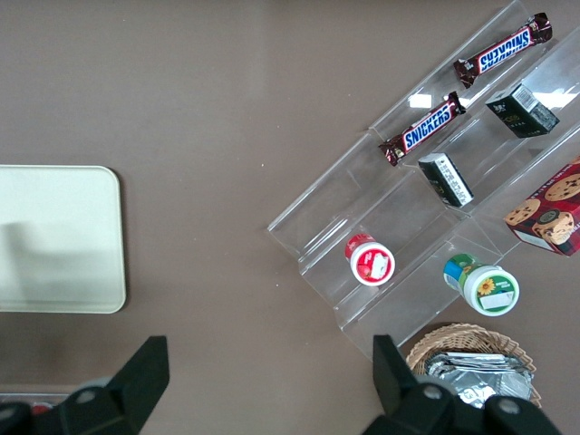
> How far into the scene is point (452, 171), counting from the camera? I need it in millimetres.
433
> Checking: how far is point (191, 126) from my camera right now? I need it in millimetres.
587
> Quick one: depth of point (444, 198)? I need it in millimetres.
483
> For this image, determine the depth of point (344, 79). I need it in millimetres.
571
